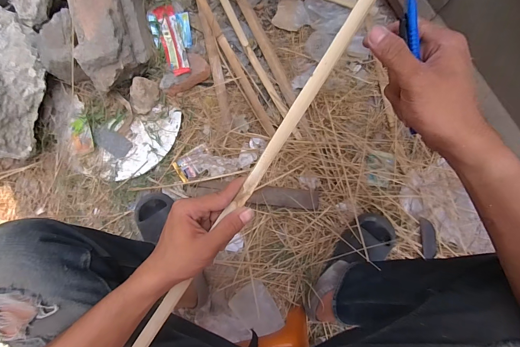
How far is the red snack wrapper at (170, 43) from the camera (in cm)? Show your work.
Opposite edges: (163, 4), (180, 75)
Actual size ≈ 20.0 cm
Size in pixels = √((180 - 163)² + (75 - 4)²) = 73 px
Focal length ≈ 280 px
Depth = focal length · actual size / size in pixels = 280 · 20.0 / 73 = 76.7 cm
